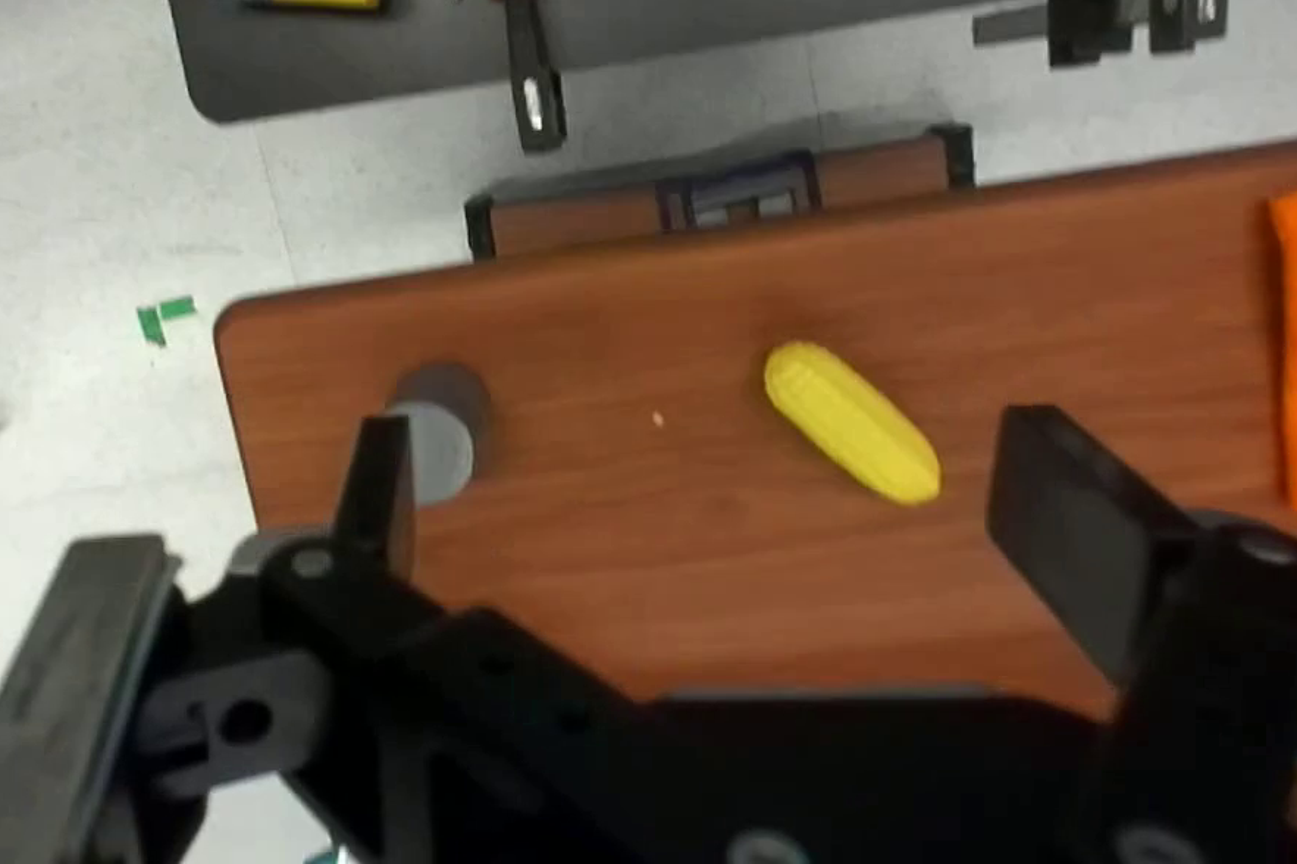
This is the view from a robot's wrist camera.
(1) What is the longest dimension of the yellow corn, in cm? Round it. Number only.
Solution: 9
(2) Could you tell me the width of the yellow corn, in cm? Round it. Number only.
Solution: 3
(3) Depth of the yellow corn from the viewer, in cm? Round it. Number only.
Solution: 43
